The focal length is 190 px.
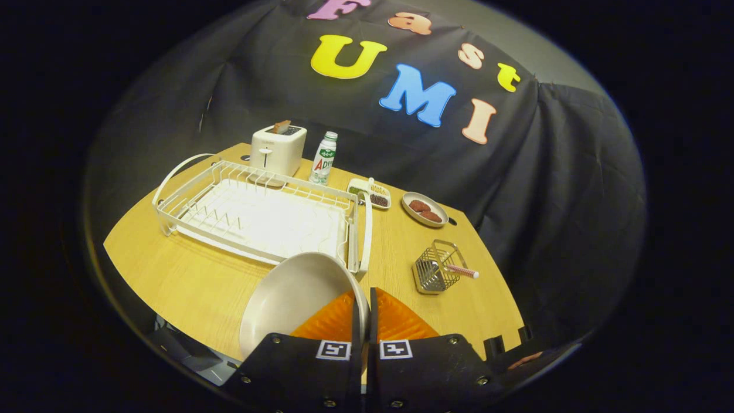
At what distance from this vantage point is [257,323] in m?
0.15

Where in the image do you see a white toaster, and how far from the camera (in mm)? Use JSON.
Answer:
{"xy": [278, 150], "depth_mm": 436}

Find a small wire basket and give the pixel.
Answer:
(435, 267)

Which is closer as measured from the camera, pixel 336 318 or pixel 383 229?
pixel 336 318

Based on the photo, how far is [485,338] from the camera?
0.26 meters

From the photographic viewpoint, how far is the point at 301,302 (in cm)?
17.5

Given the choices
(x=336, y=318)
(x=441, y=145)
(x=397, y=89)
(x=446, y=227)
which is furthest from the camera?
(x=441, y=145)

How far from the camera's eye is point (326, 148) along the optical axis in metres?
0.51

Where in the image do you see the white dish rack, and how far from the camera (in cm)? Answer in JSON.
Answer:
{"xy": [255, 216], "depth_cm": 36.8}

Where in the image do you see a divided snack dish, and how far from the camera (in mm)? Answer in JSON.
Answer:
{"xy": [374, 192], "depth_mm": 681}

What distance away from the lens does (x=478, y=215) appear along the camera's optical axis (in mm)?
1060

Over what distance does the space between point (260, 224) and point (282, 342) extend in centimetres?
35.0

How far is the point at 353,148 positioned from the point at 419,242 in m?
0.60

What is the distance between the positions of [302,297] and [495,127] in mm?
1226

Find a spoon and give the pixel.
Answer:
(461, 270)

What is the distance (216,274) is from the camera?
0.737 feet

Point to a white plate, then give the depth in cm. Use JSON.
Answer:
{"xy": [291, 298], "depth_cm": 18.0}

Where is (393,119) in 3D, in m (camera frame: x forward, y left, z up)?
(0.823, -0.125, 0.473)

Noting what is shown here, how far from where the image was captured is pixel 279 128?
464mm

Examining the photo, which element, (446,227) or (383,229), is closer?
(383,229)

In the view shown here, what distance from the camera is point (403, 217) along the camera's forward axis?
0.62 metres

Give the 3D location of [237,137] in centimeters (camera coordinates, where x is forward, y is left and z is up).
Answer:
(72.8, 63.1, 39.7)

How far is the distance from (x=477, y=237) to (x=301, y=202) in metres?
0.68
